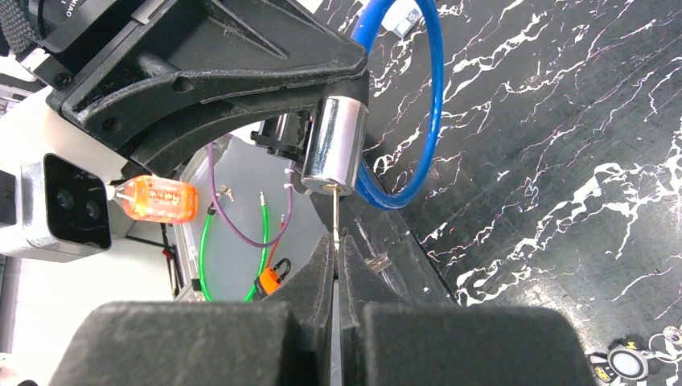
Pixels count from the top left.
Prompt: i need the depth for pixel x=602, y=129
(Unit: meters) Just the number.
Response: 0.343

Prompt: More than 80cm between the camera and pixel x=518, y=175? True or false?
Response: false

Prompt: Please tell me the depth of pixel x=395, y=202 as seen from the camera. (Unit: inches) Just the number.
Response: 10.2

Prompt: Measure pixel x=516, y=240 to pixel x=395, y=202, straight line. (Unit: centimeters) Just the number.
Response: 20.0

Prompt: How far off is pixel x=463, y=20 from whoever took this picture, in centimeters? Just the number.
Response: 46.6

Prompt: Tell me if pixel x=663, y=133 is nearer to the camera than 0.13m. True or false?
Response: false

